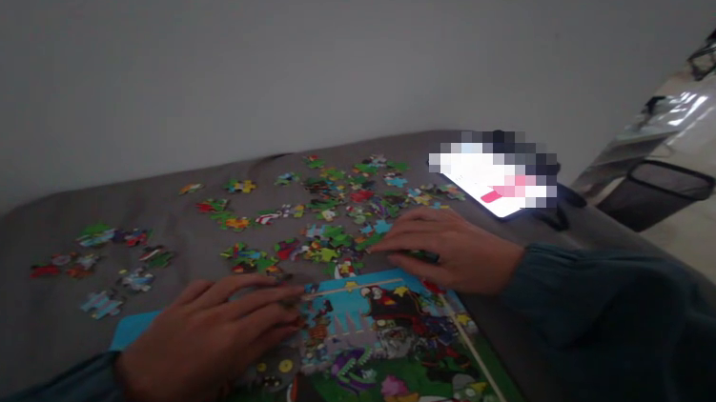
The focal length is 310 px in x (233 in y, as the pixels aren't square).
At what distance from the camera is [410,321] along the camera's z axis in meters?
0.27

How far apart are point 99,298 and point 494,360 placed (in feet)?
1.16

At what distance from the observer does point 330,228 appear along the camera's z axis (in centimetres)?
35.0

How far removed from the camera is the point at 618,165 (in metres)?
1.32

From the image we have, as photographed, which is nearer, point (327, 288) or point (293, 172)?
point (327, 288)

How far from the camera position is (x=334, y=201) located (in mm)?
386

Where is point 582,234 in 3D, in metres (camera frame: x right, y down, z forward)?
(0.245, 0.050, 0.347)

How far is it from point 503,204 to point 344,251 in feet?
0.69

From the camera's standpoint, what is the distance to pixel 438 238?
0.823ft

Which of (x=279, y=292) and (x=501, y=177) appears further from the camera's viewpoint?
(x=501, y=177)

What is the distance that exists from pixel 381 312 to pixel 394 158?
28.7cm

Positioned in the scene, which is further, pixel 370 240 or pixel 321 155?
pixel 321 155

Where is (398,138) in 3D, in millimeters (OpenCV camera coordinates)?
(64, -133, 494)

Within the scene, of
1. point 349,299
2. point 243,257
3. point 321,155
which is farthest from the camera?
point 321,155

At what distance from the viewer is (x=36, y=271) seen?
11.74 inches

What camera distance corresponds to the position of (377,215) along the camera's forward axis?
1.209 feet

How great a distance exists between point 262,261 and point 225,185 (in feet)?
0.54

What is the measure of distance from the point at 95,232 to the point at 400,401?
38.0cm

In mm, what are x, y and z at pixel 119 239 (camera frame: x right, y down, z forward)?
(-268, 58, 330)

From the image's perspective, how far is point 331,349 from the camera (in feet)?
0.80

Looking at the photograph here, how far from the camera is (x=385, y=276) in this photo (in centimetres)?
30.3

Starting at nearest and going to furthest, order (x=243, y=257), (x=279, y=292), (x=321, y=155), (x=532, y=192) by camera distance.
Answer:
1. (x=279, y=292)
2. (x=243, y=257)
3. (x=532, y=192)
4. (x=321, y=155)

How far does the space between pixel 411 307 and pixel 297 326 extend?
0.335 feet
